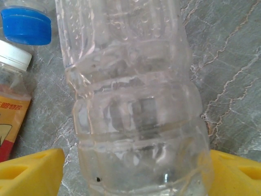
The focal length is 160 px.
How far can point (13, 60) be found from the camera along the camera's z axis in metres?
0.131

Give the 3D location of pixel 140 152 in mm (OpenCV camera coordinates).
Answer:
(4, 25, 72)

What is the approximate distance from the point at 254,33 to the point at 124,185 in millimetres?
108

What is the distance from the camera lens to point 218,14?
0.318ft

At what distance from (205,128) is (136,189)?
56mm

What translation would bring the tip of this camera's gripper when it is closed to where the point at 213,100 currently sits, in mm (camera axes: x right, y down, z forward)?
(51, -33, 6)

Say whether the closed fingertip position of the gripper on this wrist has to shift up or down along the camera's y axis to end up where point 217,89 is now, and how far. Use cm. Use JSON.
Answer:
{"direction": "up", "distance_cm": 4.0}

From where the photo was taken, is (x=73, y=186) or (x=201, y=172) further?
(x=73, y=186)

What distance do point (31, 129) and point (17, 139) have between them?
0.024m

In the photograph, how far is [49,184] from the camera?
78 mm

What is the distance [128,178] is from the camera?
71 millimetres

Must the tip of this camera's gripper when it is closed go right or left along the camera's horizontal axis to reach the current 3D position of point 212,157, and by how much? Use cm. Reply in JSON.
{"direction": "right", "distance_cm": 4.1}

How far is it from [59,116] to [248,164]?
0.140 m

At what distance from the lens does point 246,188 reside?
58 mm

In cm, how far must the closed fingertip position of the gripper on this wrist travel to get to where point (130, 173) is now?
2.2

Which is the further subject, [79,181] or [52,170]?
[79,181]

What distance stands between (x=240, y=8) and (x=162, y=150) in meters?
0.094

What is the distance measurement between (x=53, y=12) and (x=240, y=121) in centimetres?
17.0

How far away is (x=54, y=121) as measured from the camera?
0.147 metres

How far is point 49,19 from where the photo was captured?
0.120 meters

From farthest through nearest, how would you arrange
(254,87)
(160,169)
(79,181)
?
(79,181)
(254,87)
(160,169)

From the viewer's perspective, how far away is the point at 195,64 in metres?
0.103

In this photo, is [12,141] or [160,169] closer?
[160,169]

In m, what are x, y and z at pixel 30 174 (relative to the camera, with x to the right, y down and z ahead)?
(-0.041, 0.032, 0.064)

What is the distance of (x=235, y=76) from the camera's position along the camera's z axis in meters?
0.095

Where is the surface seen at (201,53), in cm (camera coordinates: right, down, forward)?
(4.5, -2.7, 10.1)

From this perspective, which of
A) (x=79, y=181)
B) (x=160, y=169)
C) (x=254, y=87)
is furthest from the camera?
(x=79, y=181)
